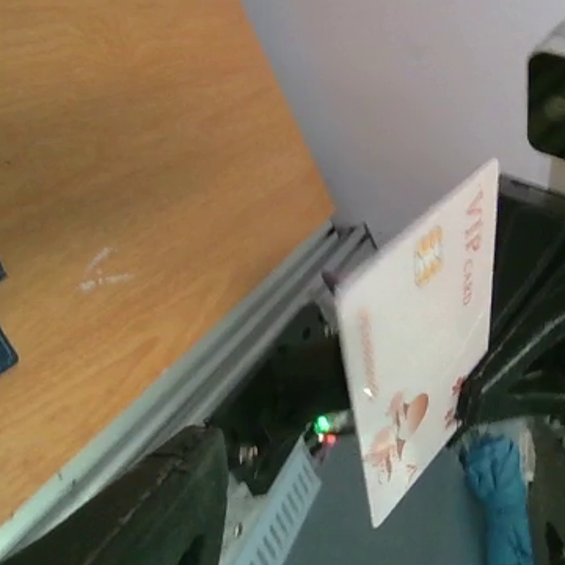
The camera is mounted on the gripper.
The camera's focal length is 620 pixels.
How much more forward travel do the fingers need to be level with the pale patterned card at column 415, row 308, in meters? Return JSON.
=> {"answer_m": 0.037}
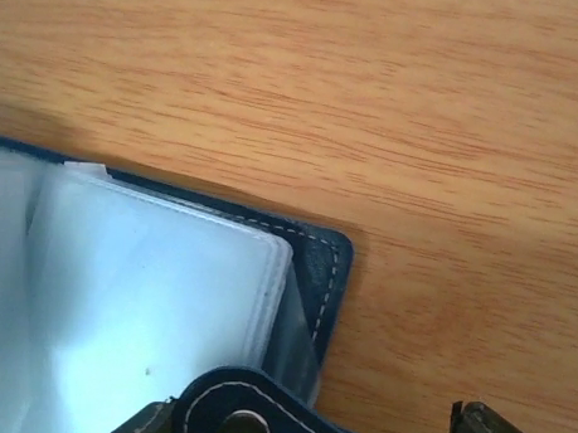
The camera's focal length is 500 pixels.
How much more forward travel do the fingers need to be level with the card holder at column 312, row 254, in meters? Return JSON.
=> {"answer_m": 0.027}
